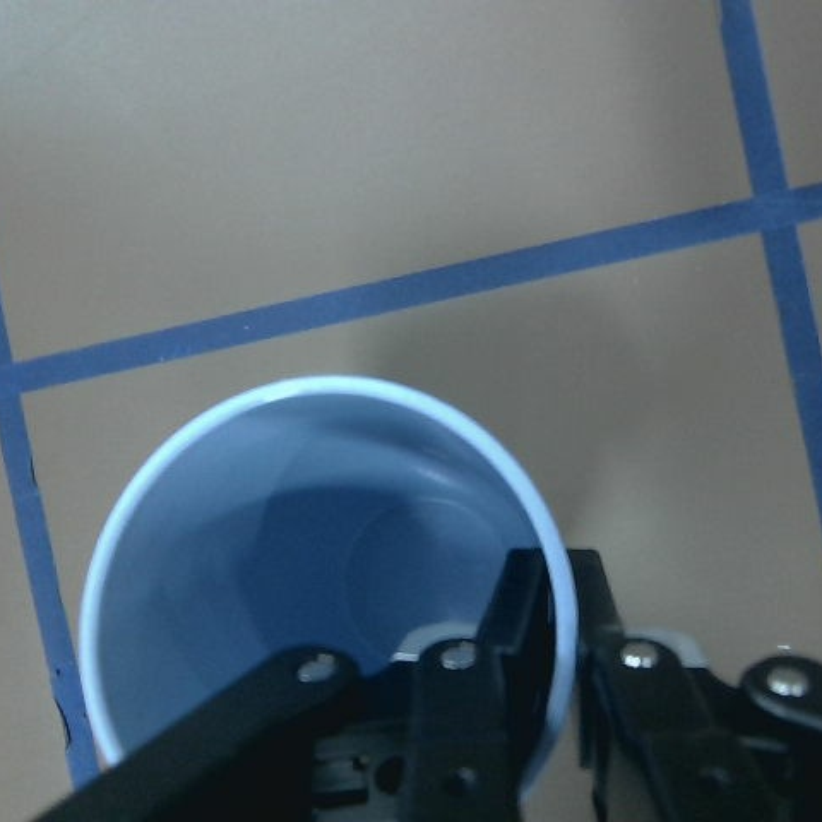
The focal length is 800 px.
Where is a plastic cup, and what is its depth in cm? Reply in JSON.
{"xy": [336, 512], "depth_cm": 20.7}
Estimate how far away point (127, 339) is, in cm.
24.6
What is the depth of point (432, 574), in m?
0.227
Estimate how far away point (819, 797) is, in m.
0.099
